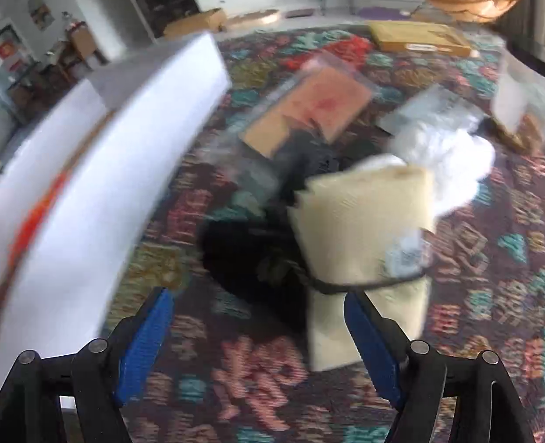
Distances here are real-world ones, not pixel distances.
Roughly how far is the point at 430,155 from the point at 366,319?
0.132 m

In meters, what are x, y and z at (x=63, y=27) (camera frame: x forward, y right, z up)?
(2.306, -3.056, 2.916)

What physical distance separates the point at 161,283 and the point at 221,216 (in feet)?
0.269

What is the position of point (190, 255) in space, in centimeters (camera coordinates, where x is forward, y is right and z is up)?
(22.9, -7.2, -3.0)

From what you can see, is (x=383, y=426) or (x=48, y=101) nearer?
(x=383, y=426)

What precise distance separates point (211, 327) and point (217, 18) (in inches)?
116.89

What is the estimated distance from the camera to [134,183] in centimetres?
22.7

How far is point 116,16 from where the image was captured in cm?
258.6

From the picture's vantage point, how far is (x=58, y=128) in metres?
0.372

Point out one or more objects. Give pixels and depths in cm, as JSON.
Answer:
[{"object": "cream cloth", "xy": [365, 231], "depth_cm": 11.8}]

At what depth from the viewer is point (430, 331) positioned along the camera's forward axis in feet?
0.498

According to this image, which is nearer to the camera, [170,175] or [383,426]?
[383,426]

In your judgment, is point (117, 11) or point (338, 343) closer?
point (338, 343)

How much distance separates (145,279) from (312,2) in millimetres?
2866

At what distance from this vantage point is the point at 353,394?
143mm

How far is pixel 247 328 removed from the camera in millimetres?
184

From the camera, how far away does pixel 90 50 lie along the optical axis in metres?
2.674

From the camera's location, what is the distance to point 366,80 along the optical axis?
28.2 centimetres
